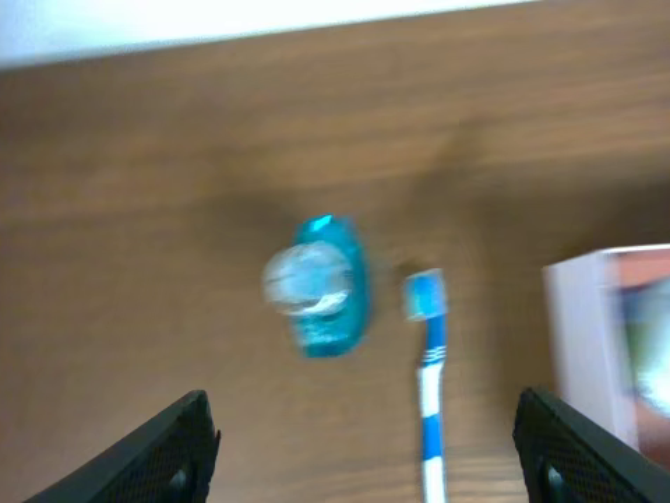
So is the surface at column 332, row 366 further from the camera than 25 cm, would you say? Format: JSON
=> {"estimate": true}
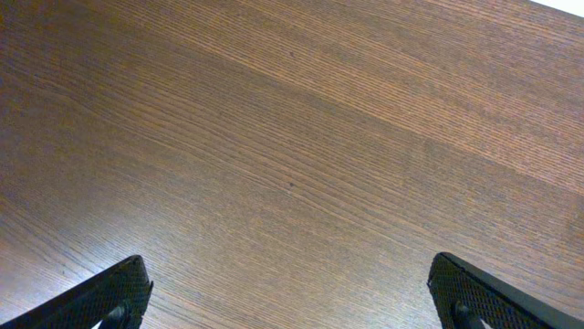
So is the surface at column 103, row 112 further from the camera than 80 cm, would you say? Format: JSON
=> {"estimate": false}
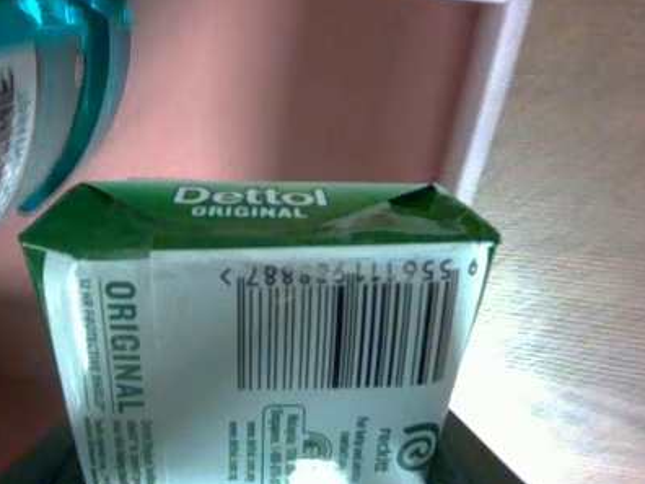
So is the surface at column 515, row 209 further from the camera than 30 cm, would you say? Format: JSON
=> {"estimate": false}
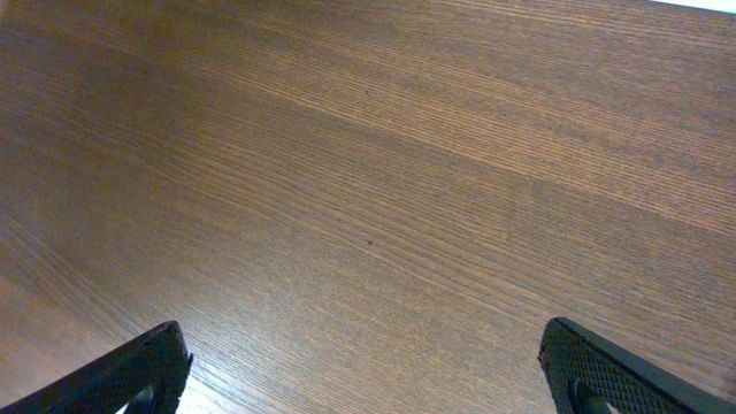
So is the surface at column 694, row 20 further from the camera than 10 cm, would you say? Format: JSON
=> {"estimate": true}
